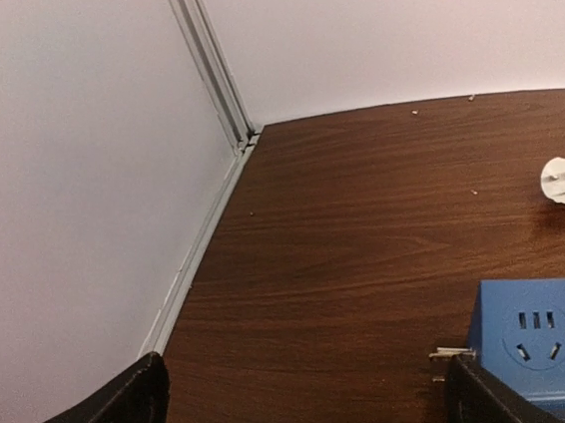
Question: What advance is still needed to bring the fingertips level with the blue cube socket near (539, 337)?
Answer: 9 millimeters

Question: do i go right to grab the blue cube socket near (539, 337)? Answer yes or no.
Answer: yes

